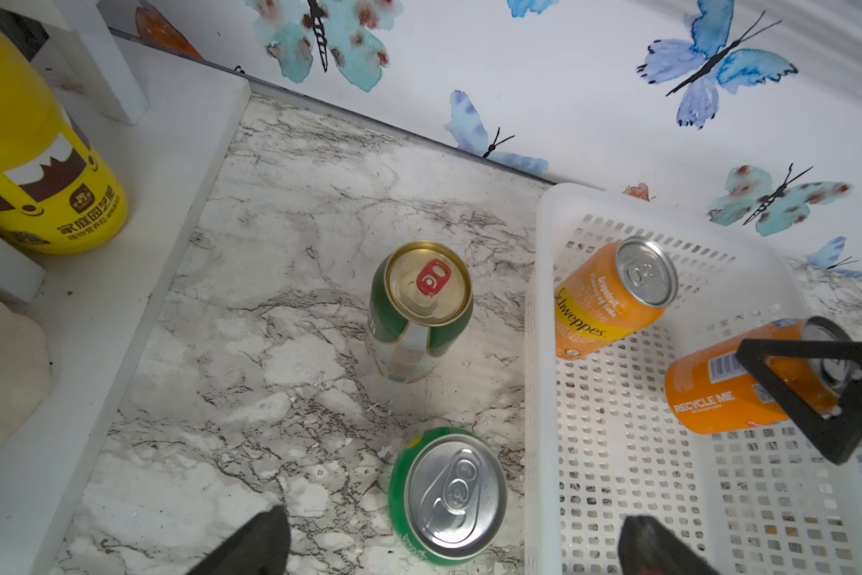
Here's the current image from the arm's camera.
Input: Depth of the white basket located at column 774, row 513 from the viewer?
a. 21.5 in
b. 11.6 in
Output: b
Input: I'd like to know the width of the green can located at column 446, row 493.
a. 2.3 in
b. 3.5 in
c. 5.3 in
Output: a
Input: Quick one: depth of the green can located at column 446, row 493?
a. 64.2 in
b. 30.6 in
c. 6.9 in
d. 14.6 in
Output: c
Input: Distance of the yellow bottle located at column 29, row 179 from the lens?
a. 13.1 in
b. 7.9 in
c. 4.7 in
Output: b
